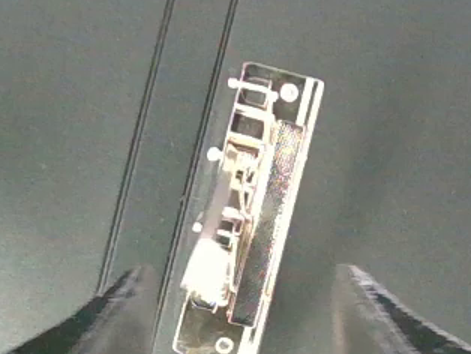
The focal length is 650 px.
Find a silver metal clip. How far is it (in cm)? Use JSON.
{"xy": [258, 158], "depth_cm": 21.7}
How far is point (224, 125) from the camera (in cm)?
21.6
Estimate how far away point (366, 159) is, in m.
0.22
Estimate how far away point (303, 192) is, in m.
0.22
